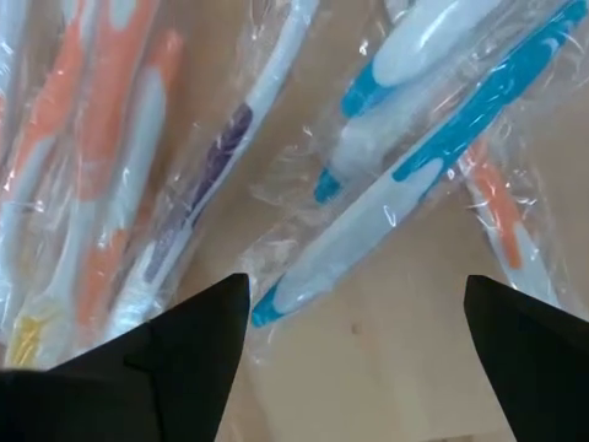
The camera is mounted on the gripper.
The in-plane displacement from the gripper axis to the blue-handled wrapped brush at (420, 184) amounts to 1.6 cm to the right and 2.8 cm up.
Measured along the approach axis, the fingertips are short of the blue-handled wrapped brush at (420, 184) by 0.6 cm.
